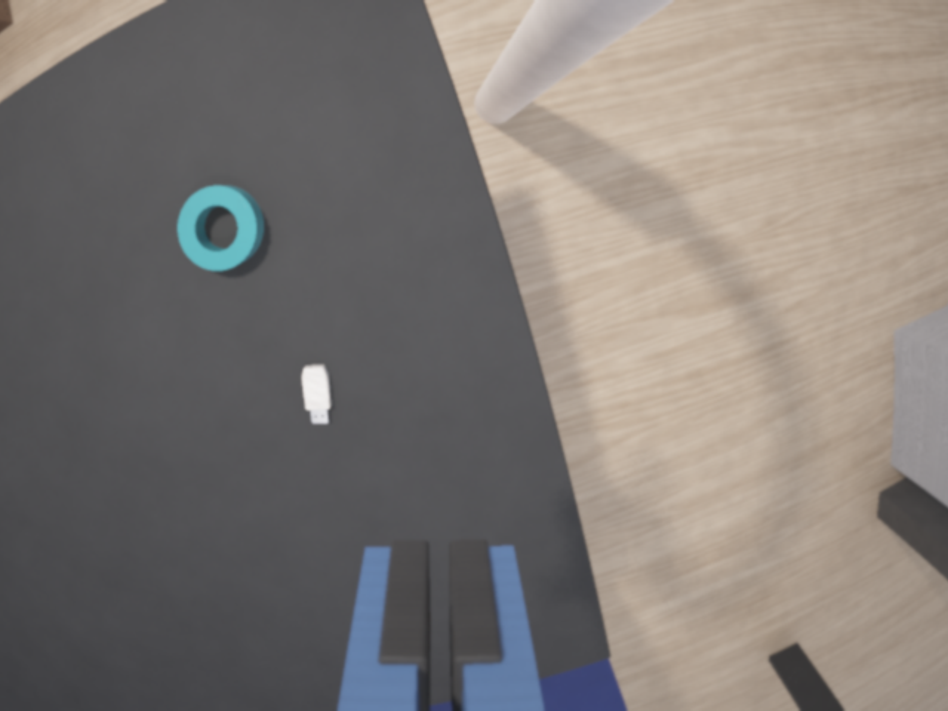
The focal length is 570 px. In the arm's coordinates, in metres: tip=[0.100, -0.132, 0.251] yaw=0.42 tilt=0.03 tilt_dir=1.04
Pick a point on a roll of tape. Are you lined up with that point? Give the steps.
Roll of tape: pixel (197, 233)
Going straight down, the gripper lands at: (425, 298)
Gap right in the picture ~ -0.157 m
Gap up in the picture ~ 0.054 m
Picture right, in the arm's axes = (cos(yaw), sin(yaw)) = (cos(0.42), sin(0.42)) = (0.913, 0.408)
Picture up, in the arm's axes = (-sin(yaw), cos(yaw)) = (-0.408, 0.913)
Move = gap right * picture right + gap up * picture up = -0.157 * (0.913, 0.408) + 0.054 * (-0.408, 0.913) = (-0.165, -0.015) m
New position = tip + move = (0.100, -0.132) + (-0.165, -0.015) = (-0.065, -0.147) m
Distance to move = sqrt((-0.165)**2 + (-0.015)**2) = 0.166 m
Lined up (within 0.02 m)? 0.166 >= 0.02, so no
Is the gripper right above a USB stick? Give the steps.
USB stick: pixel (317, 393)
Going straight down, the gripper lands at: (425, 298)
Gap right in the picture ~ -0.080 m
Gap up in the picture ~ -0.065 m
Picture right, in the arm's axes = (cos(yaw), sin(yaw)) = (cos(0.42), sin(0.42)) = (0.913, 0.408)
Picture up, in the arm's axes = (-sin(yaw), cos(yaw)) = (-0.408, 0.913)
Move = gap right * picture right + gap up * picture up = -0.080 * (0.913, 0.408) + (-0.065) * (-0.408, 0.913) = (-0.047, -0.092) m
New position = tip + move = (0.100, -0.132) + (-0.047, -0.092) = (0.053, -0.224) m
Distance to move = sqrt((-0.047)**2 + (-0.092)**2) = 0.103 m
Lined up (within 0.02 m)? 0.103 >= 0.02, so no
